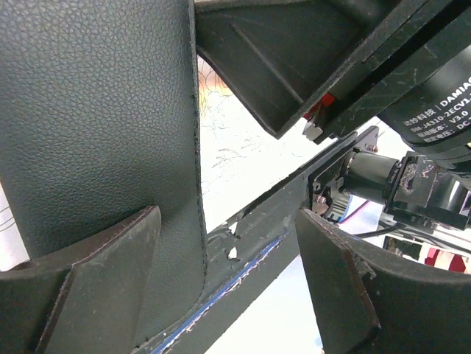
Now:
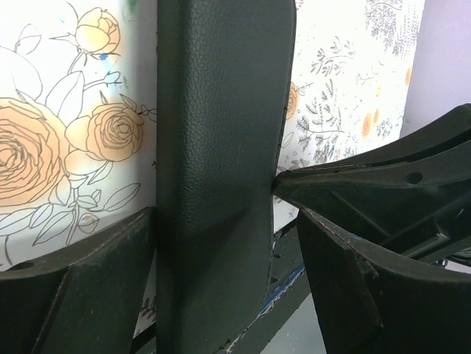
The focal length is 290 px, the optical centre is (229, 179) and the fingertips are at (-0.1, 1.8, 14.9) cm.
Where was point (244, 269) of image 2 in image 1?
[168, 271]
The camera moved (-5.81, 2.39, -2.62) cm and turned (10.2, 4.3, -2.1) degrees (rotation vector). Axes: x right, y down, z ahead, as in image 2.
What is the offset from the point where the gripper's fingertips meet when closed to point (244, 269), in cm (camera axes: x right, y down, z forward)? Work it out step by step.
In image 1: (168, 271)
Lens distortion: small
Without the rotation = (168, 271) rotated by (-10.2, -4.3, 2.1) degrees = (134, 332)
Parallax in x = 134 − 244 = -110 px
Pixels from centre = 134 − 229 = -95 px
Depth = (focal length × move right − pixels from centre × move ahead) / parallax = (290 × (-5.81) − (-95) × (-2.62)) / (-110) = (-1684.9 − 248.9) / (-110) = -1933.8 / (-110) = 17.6 cm
Right of the camera = (x − centre x) × depth / focal length = (244 − 229) × 17.6 / 290 = 0.9 cm
Down from the camera = (y − centre y) × depth / focal length = (269 − 179) × 17.6 / 290 = 5.5 cm
From the fingertips = (right, down, depth) − fingertips = (0.9, 5.5, 17.6) − (-0.1, 1.8, 14.9) = (1.0, 3.7, 2.7) cm
Would the fingertips close on that exact spot? no
